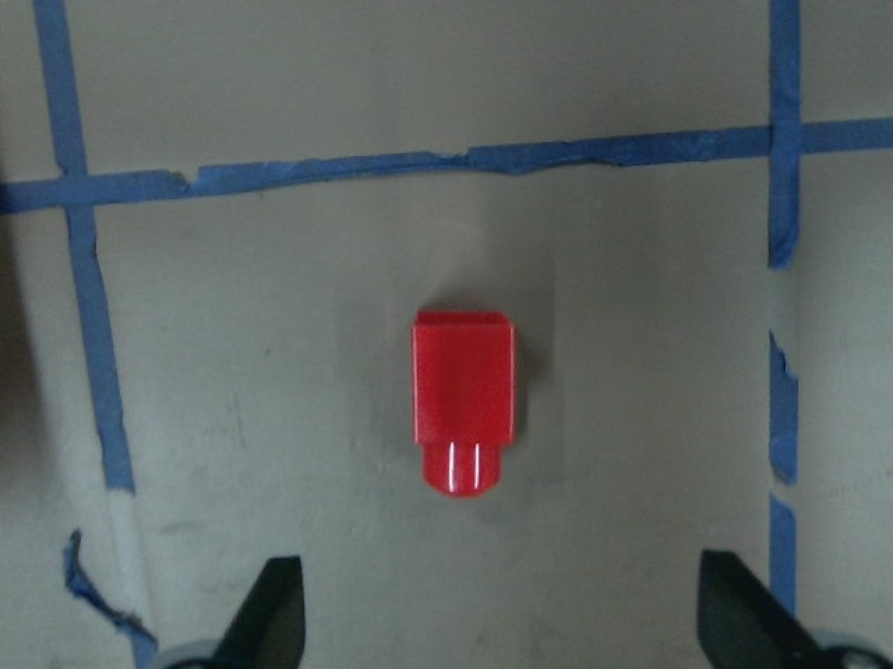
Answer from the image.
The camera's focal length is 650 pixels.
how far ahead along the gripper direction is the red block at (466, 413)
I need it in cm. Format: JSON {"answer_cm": 4}
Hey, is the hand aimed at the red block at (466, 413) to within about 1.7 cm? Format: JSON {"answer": false}
